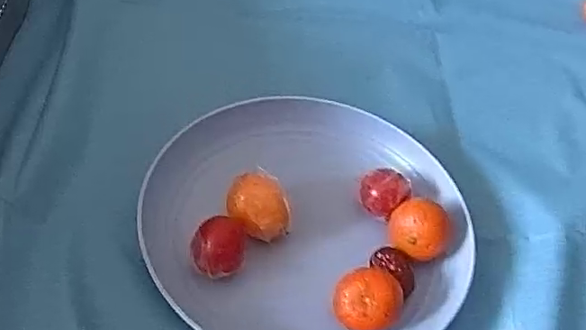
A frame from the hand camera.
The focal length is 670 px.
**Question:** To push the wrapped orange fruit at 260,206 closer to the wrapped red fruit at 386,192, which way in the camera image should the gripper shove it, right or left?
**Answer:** right

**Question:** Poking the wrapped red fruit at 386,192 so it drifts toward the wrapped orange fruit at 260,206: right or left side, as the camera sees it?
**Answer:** right

